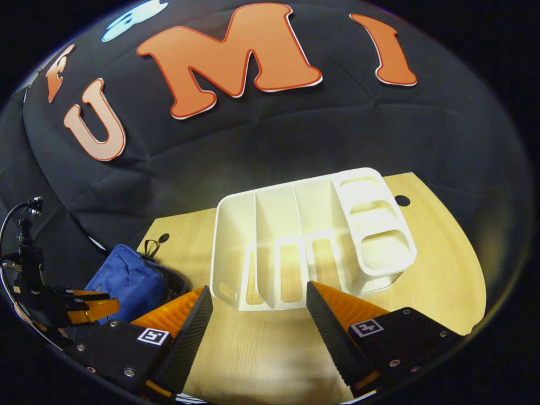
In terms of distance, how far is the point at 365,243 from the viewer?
0.28 meters

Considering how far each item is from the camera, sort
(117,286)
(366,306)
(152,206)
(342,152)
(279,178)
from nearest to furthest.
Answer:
1. (366,306)
2. (117,286)
3. (342,152)
4. (279,178)
5. (152,206)

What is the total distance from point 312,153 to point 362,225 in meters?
0.29

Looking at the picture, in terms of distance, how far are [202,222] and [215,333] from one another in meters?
0.46

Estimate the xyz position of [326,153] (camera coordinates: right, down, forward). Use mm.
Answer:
(161, -158, 499)

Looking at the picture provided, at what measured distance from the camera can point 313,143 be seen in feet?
1.55

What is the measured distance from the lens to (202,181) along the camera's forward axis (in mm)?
574

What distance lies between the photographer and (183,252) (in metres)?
0.56

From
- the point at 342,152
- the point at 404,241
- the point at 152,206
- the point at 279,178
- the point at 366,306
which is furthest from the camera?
the point at 152,206

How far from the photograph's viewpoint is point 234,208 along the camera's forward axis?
1.400ft

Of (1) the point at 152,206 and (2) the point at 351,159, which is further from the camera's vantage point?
(1) the point at 152,206

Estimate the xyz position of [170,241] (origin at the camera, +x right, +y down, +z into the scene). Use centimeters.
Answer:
(-37.6, 16.8, 62.6)

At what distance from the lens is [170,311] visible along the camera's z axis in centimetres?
8.9

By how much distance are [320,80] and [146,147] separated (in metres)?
0.51

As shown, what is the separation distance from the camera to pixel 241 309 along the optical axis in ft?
1.17

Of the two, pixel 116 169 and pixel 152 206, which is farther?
pixel 152 206

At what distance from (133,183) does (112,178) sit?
9.9 cm

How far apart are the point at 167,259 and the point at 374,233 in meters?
0.62

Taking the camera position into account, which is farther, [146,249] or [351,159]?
[146,249]

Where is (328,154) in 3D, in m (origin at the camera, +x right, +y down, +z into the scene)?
(0.171, -0.156, 0.502)

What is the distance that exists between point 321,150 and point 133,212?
2.682ft

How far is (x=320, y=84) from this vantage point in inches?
13.33

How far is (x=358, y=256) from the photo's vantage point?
0.25 metres
